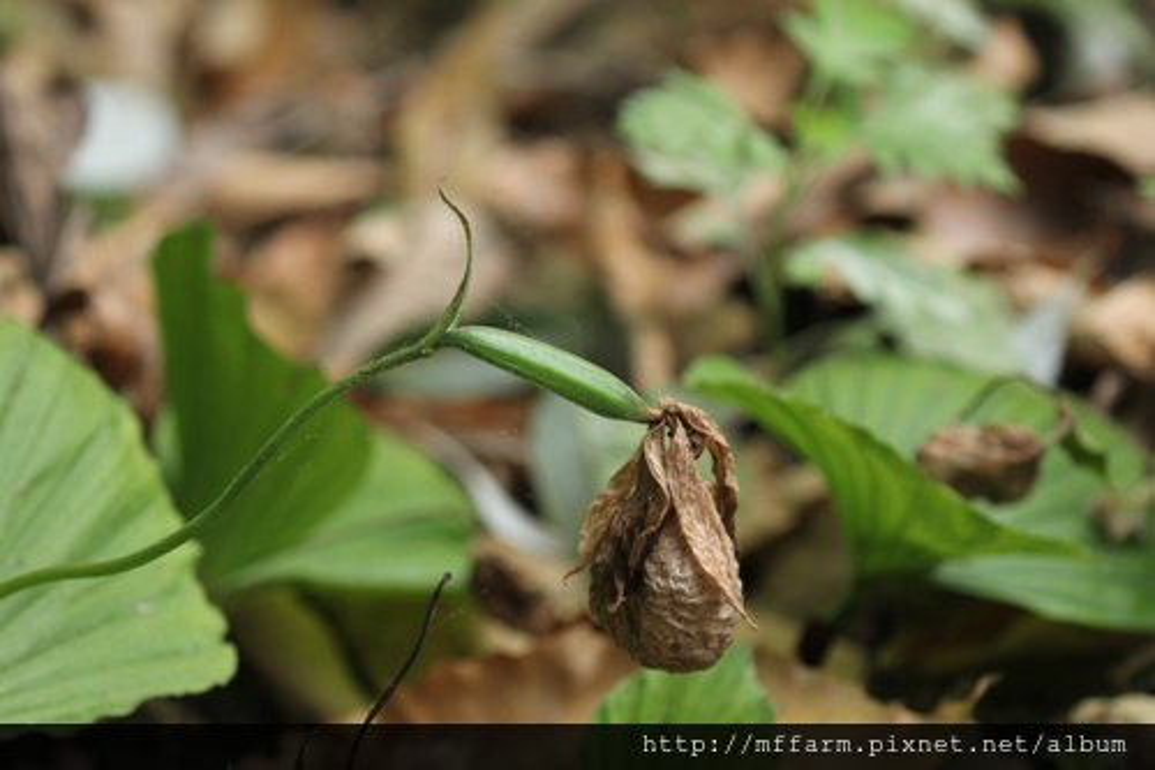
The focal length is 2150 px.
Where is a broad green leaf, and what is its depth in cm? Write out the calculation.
Location: (872, 484)
Opposite edges: (696, 364), (1061, 553)
Span in pixels = √((1061 - 696)² + (553 - 364)²) = 411 px
Real span ≈ 7.4 cm
Distance from the camera = focal length × real span / span in pixels = 2150 × 7.4 / 411 = 38.7 cm
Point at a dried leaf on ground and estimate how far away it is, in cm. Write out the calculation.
Location: (518, 685)
Opposite edges: (352, 715), (636, 664)
Span in pixels = √((636 - 352)² + (715 - 664)²) = 289 px
Real span ≈ 5.5 cm
Distance from the camera = focal length × real span / span in pixels = 2150 × 5.5 / 289 = 40.9 cm
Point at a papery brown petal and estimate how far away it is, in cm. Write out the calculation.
Location: (703, 521)
Opposite edges: (675, 426), (751, 625)
Span in pixels = √((751 - 675)² + (625 - 426)²) = 213 px
Real span ≈ 3.0 cm
Distance from the camera = focal length × real span / span in pixels = 2150 × 3.0 / 213 = 30.3 cm
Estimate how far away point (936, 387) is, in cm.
44.9
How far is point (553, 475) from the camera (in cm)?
51.8
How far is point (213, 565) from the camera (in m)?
0.43
